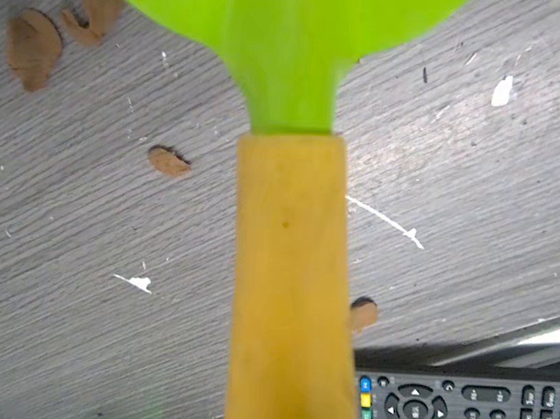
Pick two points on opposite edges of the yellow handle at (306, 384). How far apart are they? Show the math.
True span ≈ 1.8 cm
Edges: (228, 384), (355, 384)
Span in the image = 355 - 228 = 127 px
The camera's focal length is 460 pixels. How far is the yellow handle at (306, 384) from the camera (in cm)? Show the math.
Depth = focal length · true span / span in the image = 460 · 1.8 / 127 = 6.5 cm
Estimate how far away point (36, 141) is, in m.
0.20
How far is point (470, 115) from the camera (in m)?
0.18
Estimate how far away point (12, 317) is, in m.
0.25
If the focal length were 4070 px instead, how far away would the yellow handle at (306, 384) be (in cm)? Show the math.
Depth = focal length · true span / span in the image = 4070 · 1.8 / 127 = 57.7 cm
